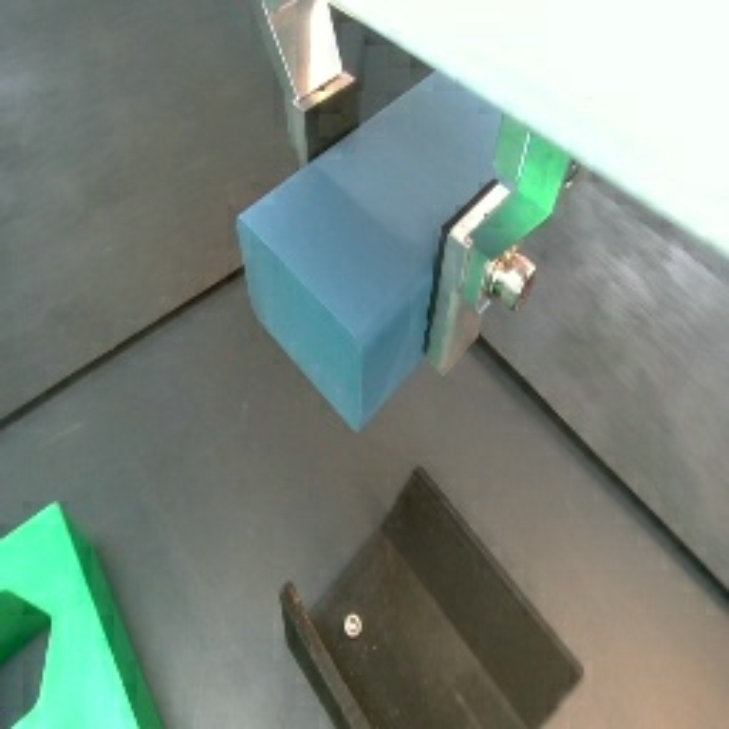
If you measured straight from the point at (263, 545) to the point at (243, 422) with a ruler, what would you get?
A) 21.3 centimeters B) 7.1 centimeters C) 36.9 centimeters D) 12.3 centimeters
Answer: B)
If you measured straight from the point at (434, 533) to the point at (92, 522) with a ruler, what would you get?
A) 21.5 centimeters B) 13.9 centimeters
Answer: A)
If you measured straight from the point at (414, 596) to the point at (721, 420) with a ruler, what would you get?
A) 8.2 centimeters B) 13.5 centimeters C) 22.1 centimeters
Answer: C)
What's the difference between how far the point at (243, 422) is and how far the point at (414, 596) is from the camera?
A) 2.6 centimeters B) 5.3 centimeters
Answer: B)
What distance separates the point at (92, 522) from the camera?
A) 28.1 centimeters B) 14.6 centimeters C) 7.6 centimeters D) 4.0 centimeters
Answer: A)
